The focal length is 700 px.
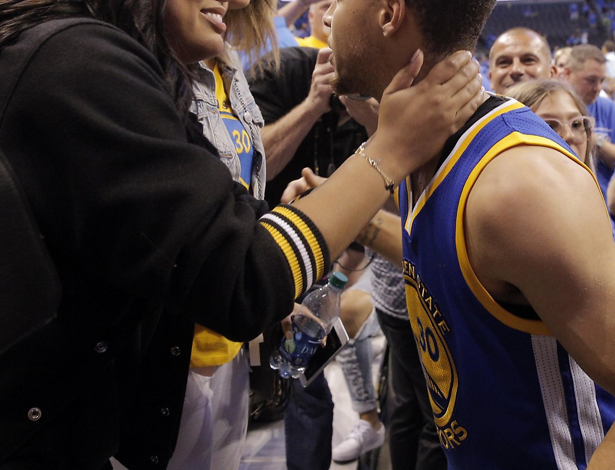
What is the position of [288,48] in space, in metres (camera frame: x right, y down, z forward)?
(-0.07, -0.72, 2.69)

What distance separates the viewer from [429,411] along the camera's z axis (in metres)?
2.65

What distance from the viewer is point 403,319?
2.87 meters

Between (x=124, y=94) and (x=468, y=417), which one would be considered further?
(x=468, y=417)

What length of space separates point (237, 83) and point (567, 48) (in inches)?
157

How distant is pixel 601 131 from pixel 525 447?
3.95m

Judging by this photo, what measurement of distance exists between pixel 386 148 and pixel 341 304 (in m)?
2.13

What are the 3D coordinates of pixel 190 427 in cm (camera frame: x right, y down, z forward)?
(-27, 45, 169)

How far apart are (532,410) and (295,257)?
1.74ft

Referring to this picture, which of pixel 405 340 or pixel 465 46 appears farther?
pixel 405 340

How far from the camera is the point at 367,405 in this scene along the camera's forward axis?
3986 mm

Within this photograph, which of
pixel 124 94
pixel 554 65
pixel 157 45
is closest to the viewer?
pixel 124 94

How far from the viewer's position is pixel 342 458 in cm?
374

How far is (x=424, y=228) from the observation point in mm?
1327

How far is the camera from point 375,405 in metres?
4.07

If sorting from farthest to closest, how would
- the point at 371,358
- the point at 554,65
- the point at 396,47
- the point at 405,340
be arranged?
the point at 554,65
the point at 371,358
the point at 405,340
the point at 396,47

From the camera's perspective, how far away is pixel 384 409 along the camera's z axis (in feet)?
12.9

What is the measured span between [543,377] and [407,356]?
164 cm

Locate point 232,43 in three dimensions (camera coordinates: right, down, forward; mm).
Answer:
(-244, -626, 2260)

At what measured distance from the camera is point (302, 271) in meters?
1.03

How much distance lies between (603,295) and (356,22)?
30.1 inches

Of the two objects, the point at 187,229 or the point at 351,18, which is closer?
the point at 187,229

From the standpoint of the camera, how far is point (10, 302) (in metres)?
0.77
